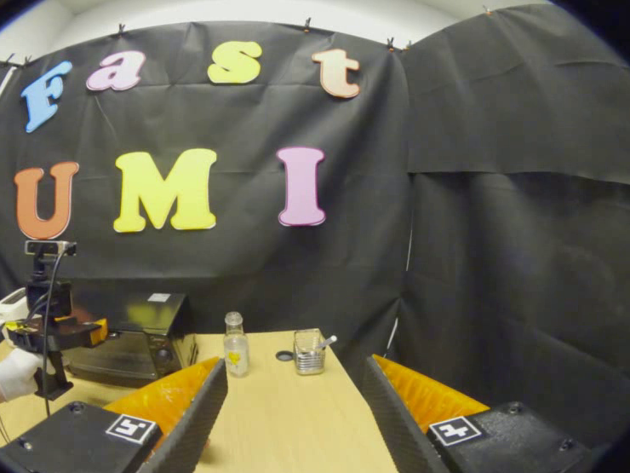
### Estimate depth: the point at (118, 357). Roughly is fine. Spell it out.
four hundred thirty-five millimetres

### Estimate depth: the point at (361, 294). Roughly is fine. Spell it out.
one thousand thirty millimetres

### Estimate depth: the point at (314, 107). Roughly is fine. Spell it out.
nine hundred eight millimetres

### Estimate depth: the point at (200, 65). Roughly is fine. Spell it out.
seven hundred sixty-three millimetres

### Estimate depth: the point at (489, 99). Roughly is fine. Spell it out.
six hundred ten millimetres

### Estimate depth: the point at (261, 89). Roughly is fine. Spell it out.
eight hundred forty-nine millimetres

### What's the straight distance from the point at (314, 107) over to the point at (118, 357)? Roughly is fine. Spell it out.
one thousand seventy millimetres

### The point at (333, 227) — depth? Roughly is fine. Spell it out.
nine hundred sixty-nine millimetres

